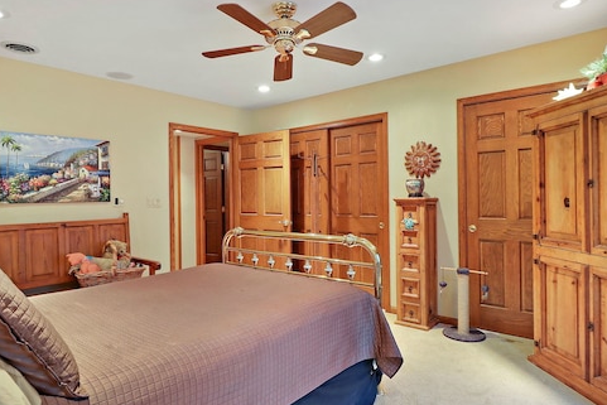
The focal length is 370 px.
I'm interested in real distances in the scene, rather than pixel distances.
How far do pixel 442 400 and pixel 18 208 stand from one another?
3.77m

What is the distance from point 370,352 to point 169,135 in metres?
3.43

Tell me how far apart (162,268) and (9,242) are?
5.02 feet

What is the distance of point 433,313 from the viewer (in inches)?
148

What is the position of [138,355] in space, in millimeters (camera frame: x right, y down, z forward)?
(-605, 557, 1350)

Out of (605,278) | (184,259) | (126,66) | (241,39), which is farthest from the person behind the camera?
(184,259)

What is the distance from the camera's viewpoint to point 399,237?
373cm

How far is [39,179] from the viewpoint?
3428 mm

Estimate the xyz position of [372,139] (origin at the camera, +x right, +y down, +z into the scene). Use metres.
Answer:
(0.80, -0.73, 4.31)

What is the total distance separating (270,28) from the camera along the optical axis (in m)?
2.27

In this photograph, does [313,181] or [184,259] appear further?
[184,259]

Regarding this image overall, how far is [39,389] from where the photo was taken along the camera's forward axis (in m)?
1.09

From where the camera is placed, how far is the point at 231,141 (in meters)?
5.24

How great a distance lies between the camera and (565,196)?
2521 millimetres

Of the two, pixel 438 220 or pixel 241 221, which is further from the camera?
pixel 241 221

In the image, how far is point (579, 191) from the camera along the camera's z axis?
2.38 meters

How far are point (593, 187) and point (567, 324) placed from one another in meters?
0.94

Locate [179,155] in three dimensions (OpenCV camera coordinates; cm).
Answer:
(-202, -76, 600)

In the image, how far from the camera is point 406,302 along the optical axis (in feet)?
12.2

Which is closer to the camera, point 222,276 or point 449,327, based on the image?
point 222,276

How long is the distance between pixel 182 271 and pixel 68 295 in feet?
2.54

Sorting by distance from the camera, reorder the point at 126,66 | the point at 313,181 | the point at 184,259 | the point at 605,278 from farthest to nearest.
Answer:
the point at 184,259 > the point at 313,181 > the point at 126,66 > the point at 605,278

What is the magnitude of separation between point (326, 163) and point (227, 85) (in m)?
1.49
